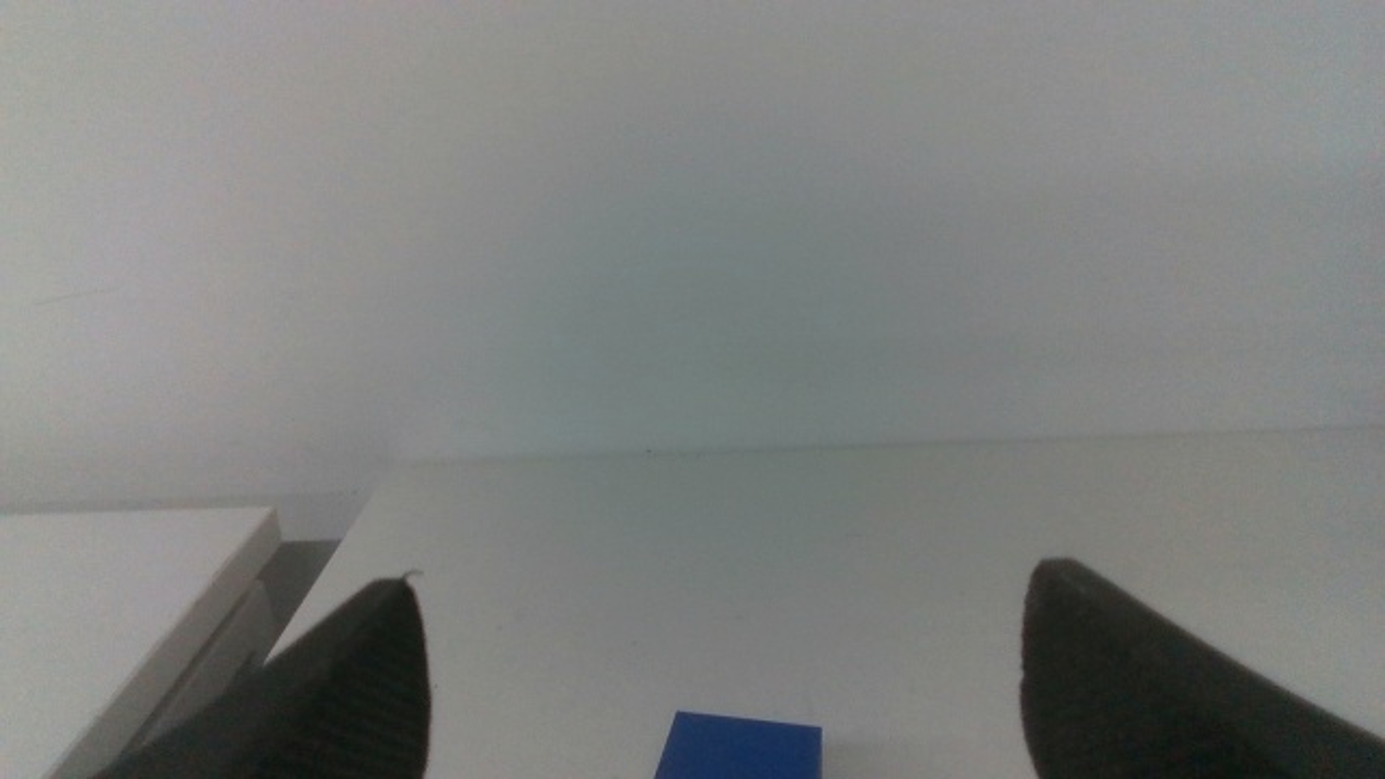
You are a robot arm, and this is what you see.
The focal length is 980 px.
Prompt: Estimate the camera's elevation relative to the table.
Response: 28 cm.

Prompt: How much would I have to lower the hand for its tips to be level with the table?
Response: 21 cm.

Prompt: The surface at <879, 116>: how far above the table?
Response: 21 cm.

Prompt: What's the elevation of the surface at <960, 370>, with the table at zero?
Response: 5 cm.

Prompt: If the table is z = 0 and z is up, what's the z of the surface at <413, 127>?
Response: 22 cm.

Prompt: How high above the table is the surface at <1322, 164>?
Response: 17 cm.

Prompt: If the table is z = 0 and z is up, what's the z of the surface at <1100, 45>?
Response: 24 cm.

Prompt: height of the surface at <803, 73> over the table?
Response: 24 cm.

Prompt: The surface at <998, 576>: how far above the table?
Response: 0 cm.

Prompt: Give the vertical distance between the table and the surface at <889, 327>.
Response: 8 cm.

